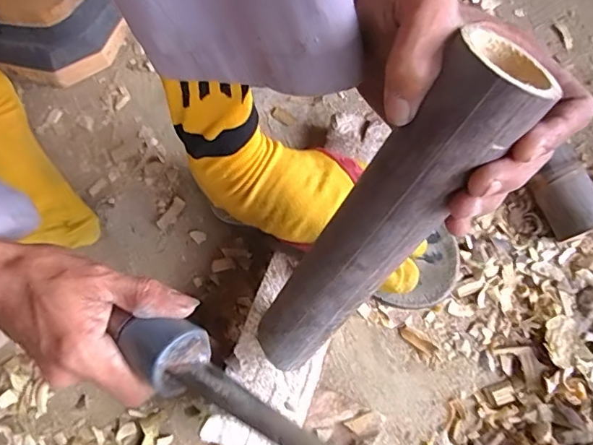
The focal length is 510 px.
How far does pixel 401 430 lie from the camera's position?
43.4 centimetres

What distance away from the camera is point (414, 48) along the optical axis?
0.677 feet

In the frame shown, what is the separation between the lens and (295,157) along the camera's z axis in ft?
1.306

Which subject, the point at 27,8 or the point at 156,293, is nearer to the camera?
the point at 156,293

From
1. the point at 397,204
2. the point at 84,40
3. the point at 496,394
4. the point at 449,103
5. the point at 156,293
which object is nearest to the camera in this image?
the point at 449,103

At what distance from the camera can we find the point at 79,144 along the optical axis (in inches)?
19.98

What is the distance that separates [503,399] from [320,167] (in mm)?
253

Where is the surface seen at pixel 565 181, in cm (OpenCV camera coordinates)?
(23.9, -3.6, 45.0)

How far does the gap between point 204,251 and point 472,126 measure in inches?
12.61

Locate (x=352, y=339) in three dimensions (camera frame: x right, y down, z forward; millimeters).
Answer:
(50, 105, 457)

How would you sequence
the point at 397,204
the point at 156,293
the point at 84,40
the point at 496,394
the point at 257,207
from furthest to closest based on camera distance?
the point at 84,40 > the point at 496,394 > the point at 257,207 > the point at 156,293 > the point at 397,204

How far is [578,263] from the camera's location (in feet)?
1.545

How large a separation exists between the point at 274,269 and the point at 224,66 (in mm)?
183

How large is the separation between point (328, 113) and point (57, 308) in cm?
33.1

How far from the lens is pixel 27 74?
51.0cm

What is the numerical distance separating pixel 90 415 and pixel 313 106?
349 mm

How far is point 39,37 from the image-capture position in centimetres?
46.2

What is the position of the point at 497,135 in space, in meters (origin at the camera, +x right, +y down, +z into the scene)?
(0.081, -0.035, 0.206)

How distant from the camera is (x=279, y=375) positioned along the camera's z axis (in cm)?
38.7

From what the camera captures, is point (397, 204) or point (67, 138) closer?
point (397, 204)

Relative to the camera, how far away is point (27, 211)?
13.32 inches

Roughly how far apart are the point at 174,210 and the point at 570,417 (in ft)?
1.271
